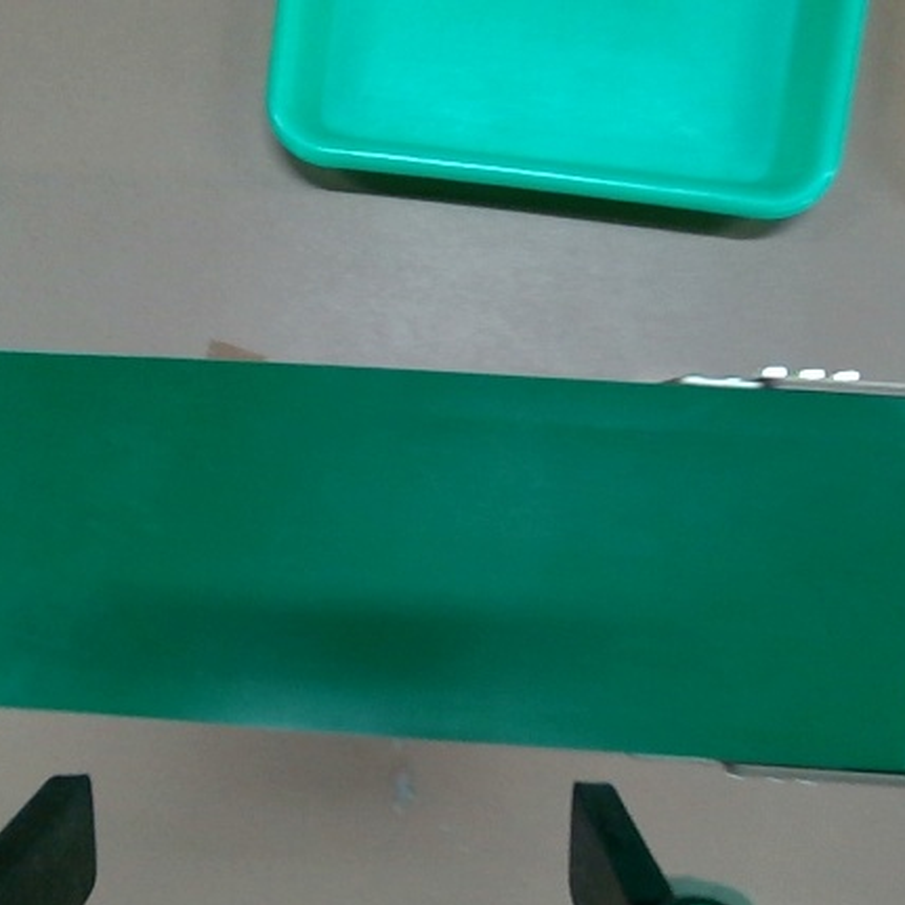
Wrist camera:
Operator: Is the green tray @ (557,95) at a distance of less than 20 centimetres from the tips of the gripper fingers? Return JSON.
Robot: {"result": false}
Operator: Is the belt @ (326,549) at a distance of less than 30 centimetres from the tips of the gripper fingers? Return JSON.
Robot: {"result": true}
